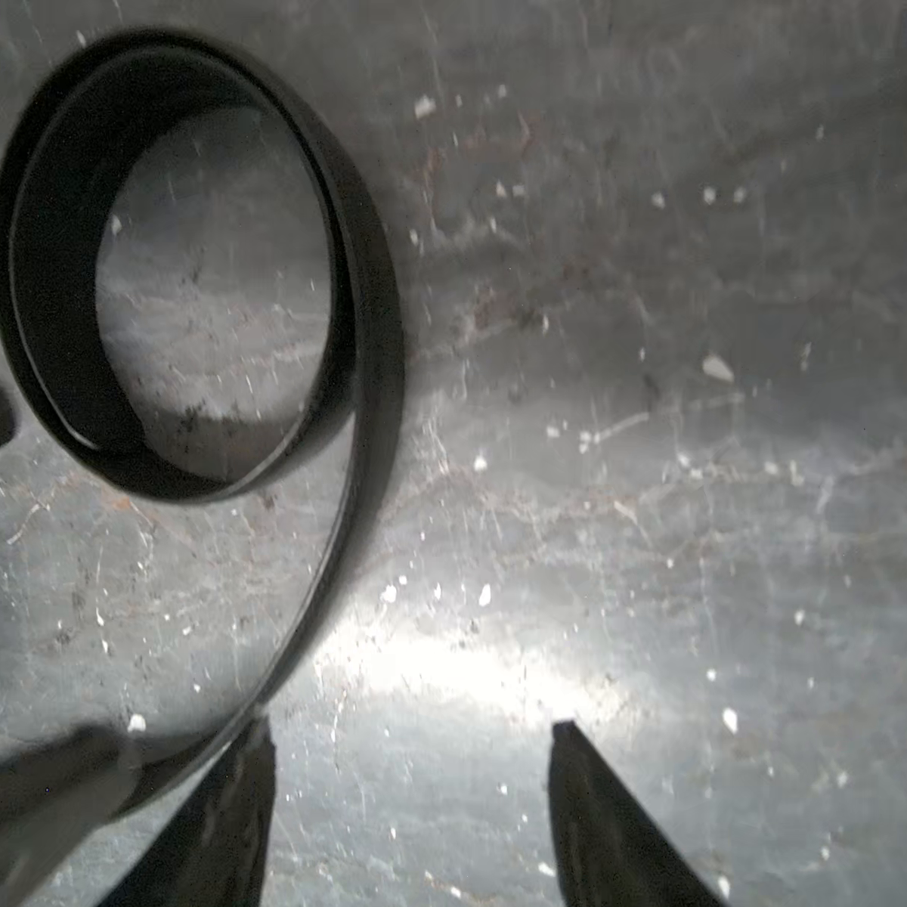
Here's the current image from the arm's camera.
With respect to the fingers, the black belt located at [143, 80] is located on the left.
In the end effector frame, the vertical misalignment between the approach axis and the black belt located at [143, 80] is 117mm up.
The fingertips would come level with the black belt located at [143, 80] after a forward move of 148mm.
